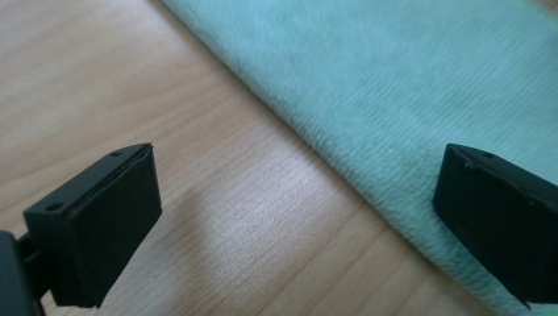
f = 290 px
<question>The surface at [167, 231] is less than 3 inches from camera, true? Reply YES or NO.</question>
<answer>NO.</answer>
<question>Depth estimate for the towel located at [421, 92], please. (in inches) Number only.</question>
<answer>4.3</answer>
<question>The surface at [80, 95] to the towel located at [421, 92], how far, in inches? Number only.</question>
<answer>5.9</answer>
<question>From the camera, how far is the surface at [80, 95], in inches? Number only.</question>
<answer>5.2</answer>
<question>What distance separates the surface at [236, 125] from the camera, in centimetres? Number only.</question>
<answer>12.3</answer>
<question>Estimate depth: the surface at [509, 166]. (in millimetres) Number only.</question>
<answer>71</answer>
